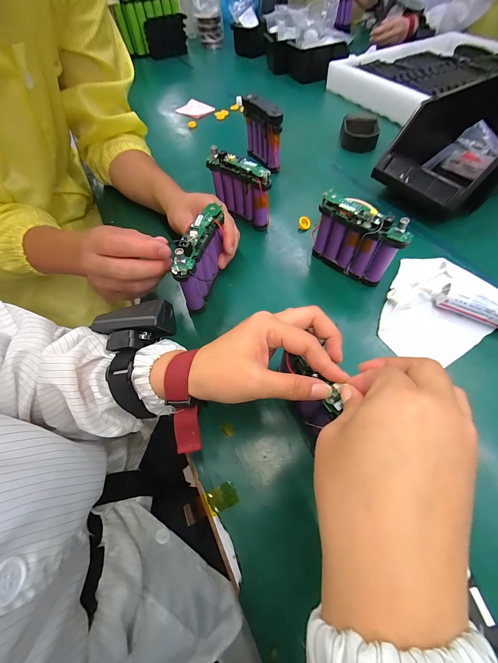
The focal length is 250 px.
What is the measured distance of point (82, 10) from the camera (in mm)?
348

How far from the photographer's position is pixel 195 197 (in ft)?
1.192

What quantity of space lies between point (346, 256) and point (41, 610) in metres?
0.425

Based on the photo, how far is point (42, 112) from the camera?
13.79 inches

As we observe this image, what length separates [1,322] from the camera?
24.5 cm

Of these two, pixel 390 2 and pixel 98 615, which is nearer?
pixel 98 615

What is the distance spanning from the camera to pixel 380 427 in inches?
4.28

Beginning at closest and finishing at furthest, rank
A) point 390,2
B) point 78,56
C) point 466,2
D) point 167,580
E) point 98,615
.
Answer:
1. point 98,615
2. point 167,580
3. point 78,56
4. point 466,2
5. point 390,2

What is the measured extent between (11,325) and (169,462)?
0.976 feet

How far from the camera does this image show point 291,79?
2.645ft

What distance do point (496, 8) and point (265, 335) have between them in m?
1.872

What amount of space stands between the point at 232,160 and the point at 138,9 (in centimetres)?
107.5

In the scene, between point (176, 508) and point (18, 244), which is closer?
point (18, 244)

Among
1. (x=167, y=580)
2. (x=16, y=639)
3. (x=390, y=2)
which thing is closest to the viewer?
(x=16, y=639)

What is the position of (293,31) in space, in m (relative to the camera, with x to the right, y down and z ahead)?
(0.134, -0.903, 0.760)

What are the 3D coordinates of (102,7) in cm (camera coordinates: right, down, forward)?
(-21.1, -46.7, 36.3)

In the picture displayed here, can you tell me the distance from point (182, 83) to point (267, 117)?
654 millimetres

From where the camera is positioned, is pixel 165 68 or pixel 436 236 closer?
pixel 436 236

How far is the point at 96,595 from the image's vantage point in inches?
10.11

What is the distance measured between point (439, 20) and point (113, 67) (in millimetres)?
1189

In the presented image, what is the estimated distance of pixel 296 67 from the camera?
0.777m

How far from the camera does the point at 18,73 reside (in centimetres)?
31.0

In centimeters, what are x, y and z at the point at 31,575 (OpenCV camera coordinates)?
(-12.4, 14.0, 14.4)
